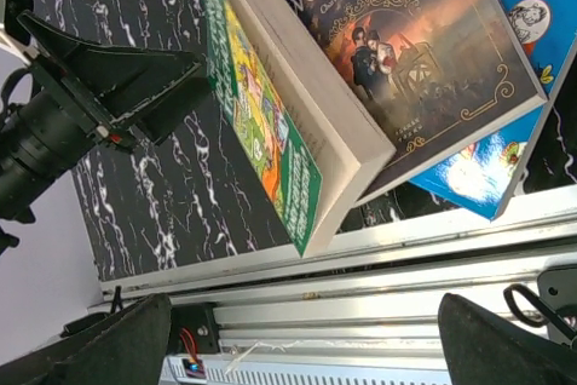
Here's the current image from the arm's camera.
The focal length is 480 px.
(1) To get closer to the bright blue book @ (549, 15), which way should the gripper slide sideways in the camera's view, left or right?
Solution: Right.
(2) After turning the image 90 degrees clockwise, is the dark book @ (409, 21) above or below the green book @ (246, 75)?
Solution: Below.
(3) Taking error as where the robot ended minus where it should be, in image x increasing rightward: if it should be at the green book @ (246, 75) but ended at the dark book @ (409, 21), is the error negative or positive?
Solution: Positive.
